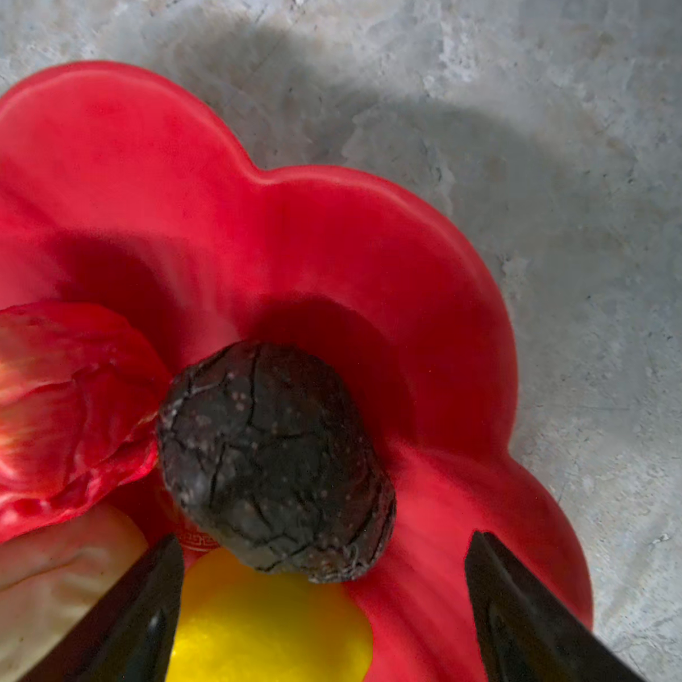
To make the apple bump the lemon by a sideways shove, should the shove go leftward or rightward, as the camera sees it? rightward
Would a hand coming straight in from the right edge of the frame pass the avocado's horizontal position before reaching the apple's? yes
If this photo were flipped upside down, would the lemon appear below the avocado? no
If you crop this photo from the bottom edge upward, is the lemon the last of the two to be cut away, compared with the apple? no
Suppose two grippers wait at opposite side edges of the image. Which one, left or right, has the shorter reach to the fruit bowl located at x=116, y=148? left
